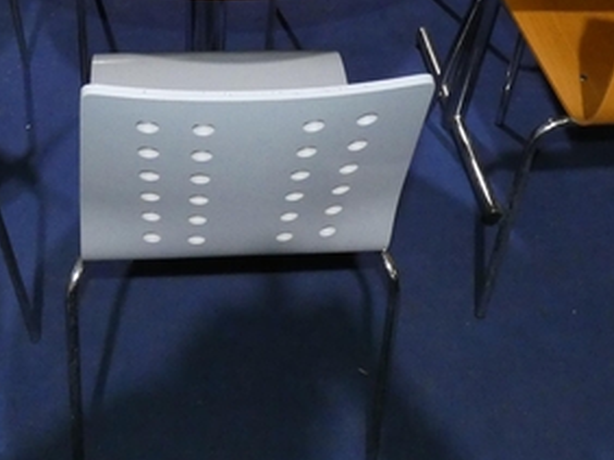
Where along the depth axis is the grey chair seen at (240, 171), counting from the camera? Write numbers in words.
One hundred forty-nine centimetres
